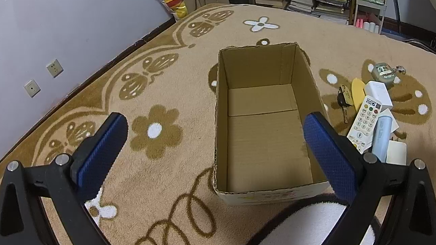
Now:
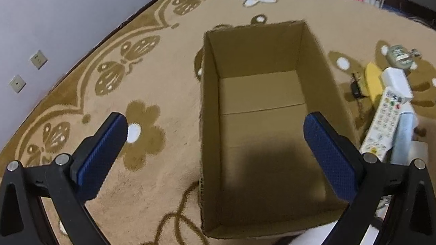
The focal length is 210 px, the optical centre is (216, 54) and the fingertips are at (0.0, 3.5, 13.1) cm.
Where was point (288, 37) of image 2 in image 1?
[284, 56]
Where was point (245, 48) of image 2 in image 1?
[250, 64]
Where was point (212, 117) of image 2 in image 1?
[223, 118]
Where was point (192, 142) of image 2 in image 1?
[205, 137]
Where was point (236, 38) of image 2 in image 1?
[244, 56]
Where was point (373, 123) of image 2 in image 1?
[353, 124]
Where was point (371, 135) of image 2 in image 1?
[352, 133]
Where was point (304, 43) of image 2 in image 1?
[296, 61]
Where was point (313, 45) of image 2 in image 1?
[302, 63]
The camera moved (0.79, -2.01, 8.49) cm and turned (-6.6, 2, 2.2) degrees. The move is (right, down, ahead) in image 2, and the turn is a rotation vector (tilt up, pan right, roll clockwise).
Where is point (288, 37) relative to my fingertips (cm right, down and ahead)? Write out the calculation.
Same point in image 1: (284, 56)
Lens distortion: small
With the camera's turn undone = (284, 56) rotated by (6.6, -2, -2.2) degrees = (276, 29)
Parallax in x = 276 - 288 = -12 px
Pixels from centre = 276 - 216 = 60 px
Depth = (focal length × move right - pixels from centre × move ahead) / parallax = (210 × 0.79 - 60 × 8.49) / (-12) = (165.9 - 509.4) / (-12) = -343.5 / (-12) = 28.6 cm
Right of the camera ≈ 10.3 cm
Down from the camera ≈ -2.4 cm
From the fingertips = (right, down, depth) - fingertips = (10.3, -2.4, 28.6) - (0.0, 3.5, 13.1) = (10.3, -5.9, 15.5) cm
Would closing now pinch that exact spot? no
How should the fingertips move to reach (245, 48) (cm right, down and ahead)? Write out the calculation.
Same point in image 1: (250, 64)
Lens distortion: small
With the camera's turn undone = (250, 64) rotated by (6.6, -2, -2.2) degrees = (242, 39)
Parallax in y = 39 - 48 = -9 px, too small to triangulate
Estimated depth ≈ 30.2 cm
Right of the camera = (x - centre x) × depth / focal length = (245 - 216) × 30.2 / 210 = 4.2 cm
Down from the camera = (y - centre y) × depth / focal length = (48 - 54) × 30.2 / 210 = -0.9 cm
From the fingertips = (right, down, depth) - fingertips = (4.2, -0.9, 30.2) - (0.0, 3.5, 13.1) = (4.2, -4.4, 17.1) cm
Would closing now pinch that exact spot? no
